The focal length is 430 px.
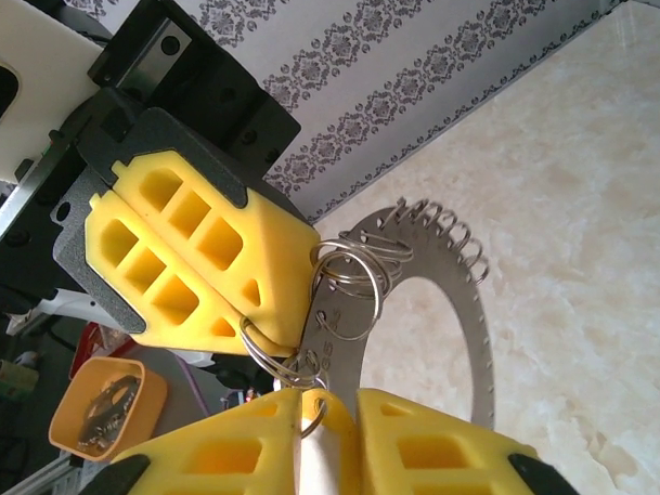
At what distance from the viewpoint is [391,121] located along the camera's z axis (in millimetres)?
773

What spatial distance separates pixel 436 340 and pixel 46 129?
19.06 inches

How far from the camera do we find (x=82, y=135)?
0.12 metres

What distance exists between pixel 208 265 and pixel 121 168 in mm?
38

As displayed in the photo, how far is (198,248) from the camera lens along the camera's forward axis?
10.9 cm

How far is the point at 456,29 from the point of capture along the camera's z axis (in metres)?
0.69

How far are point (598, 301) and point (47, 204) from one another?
500mm

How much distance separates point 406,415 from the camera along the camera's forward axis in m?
0.08

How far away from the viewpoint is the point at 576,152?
56.6 cm

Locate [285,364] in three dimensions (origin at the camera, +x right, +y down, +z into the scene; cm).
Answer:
(-1.1, 3.0, 10.8)

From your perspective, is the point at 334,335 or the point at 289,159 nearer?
the point at 334,335

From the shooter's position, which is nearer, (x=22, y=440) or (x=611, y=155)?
(x=611, y=155)

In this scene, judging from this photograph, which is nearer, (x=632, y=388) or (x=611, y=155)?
(x=632, y=388)

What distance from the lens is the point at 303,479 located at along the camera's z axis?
8.4 cm

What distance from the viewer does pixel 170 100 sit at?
0.14 m

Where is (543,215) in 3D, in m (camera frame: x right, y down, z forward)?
(0.273, -0.042, 0.544)

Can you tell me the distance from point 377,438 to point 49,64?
0.431 ft
